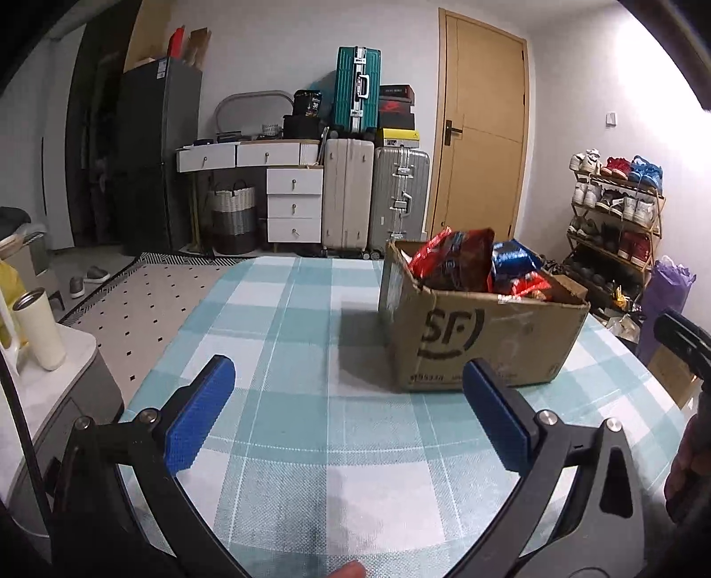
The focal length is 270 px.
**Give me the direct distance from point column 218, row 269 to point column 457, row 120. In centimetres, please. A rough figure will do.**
261 centimetres

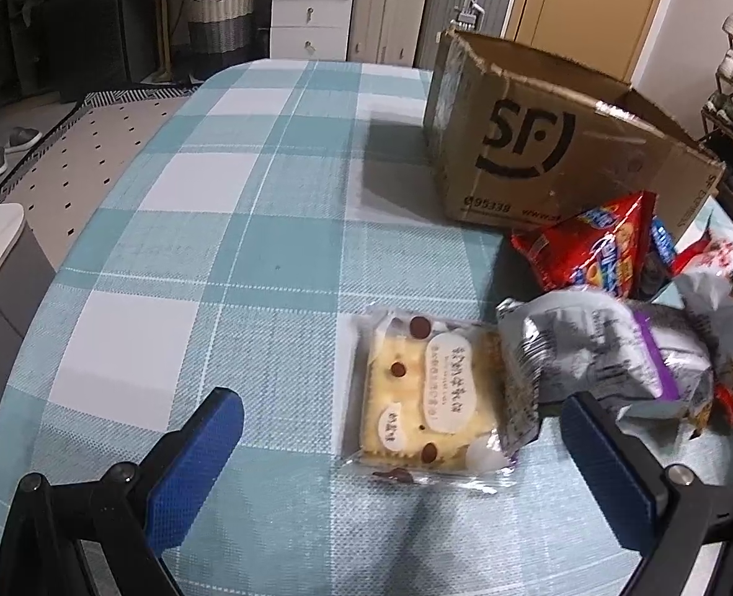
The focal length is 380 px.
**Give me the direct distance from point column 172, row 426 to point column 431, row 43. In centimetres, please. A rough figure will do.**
222 centimetres

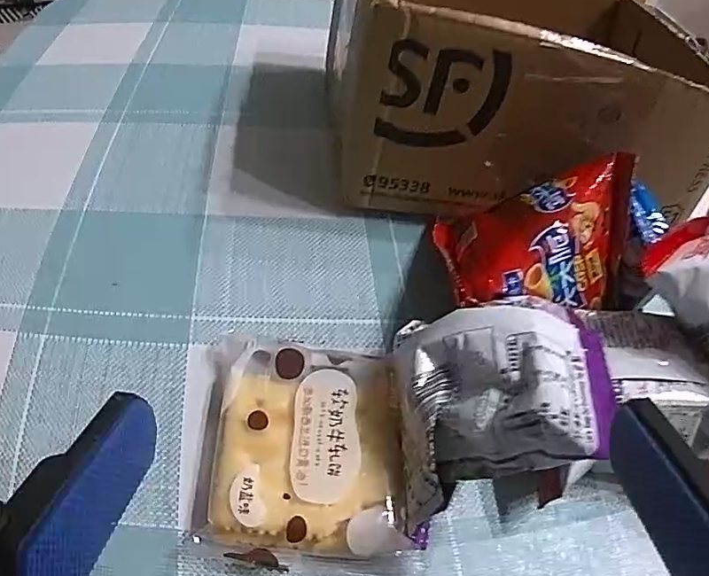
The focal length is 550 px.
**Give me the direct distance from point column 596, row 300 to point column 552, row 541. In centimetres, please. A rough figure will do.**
12 centimetres

